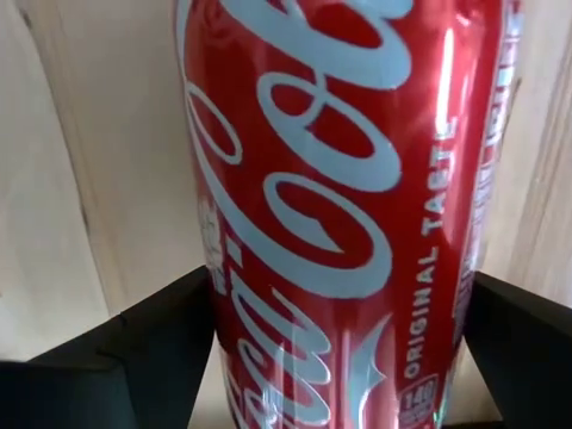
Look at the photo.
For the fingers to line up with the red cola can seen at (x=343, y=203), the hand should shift 0.5 cm left.
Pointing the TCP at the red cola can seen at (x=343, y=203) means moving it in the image up.
